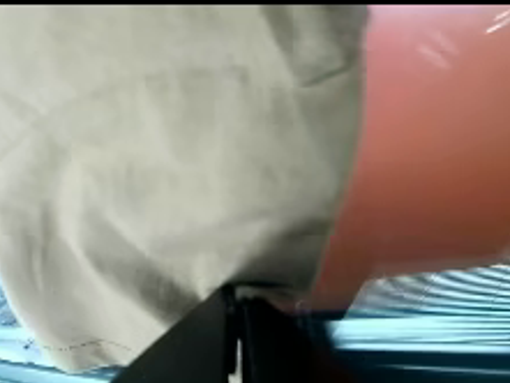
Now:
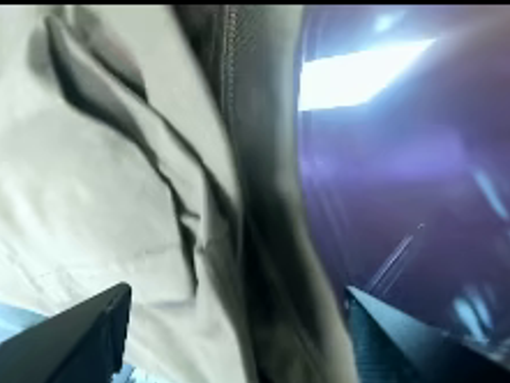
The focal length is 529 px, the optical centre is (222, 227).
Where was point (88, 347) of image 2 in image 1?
on the gripper
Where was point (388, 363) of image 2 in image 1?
on the gripper
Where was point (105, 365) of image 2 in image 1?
on the gripper
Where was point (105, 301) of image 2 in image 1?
on the gripper
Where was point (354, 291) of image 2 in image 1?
on the gripper
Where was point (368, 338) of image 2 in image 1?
on the gripper
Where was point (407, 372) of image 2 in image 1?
on the gripper
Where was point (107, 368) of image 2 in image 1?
on the gripper
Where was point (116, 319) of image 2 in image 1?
on the gripper
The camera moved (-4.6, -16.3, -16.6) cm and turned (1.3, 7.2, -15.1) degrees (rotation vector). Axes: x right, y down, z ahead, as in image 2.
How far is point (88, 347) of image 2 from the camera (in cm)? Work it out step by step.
Same point in image 1: it moves with the camera, so can't triangulate
Estimated depth: about 13.2 cm
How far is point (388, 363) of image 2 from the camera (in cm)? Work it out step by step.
Same point in image 1: it moves with the camera, so can't triangulate
Estimated depth: about 13.2 cm
